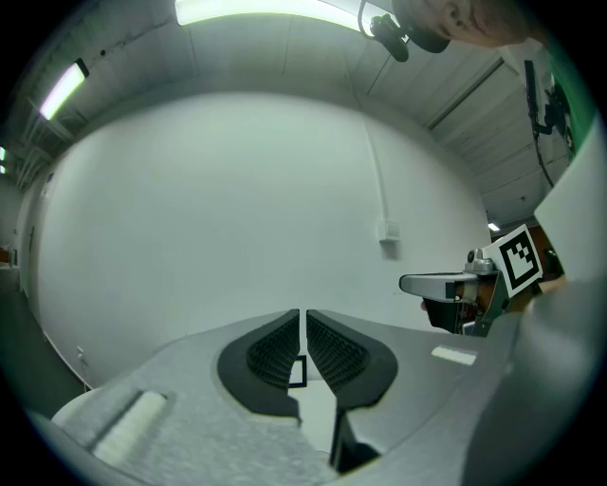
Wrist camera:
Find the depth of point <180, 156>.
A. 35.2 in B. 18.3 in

B. 18.3 in

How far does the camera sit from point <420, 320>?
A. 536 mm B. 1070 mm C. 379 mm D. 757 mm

A. 536 mm

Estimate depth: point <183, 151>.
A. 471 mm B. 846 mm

A. 471 mm

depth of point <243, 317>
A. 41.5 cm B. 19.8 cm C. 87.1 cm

A. 41.5 cm

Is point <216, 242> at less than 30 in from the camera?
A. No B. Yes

B. Yes

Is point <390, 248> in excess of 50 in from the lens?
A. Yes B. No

B. No

